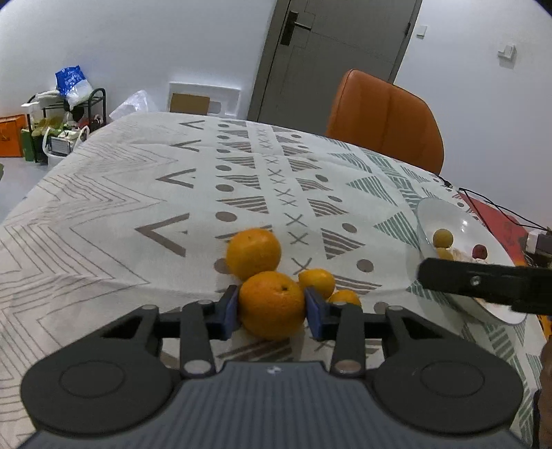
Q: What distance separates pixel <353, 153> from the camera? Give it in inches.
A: 17.2in from the camera.
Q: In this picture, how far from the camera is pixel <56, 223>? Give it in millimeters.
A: About 162mm.
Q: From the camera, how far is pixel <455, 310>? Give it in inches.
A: It's 8.1in away.
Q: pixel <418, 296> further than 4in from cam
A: yes
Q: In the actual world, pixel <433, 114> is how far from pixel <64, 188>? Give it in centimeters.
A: Around 150.0cm.
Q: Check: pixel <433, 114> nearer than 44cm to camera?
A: no
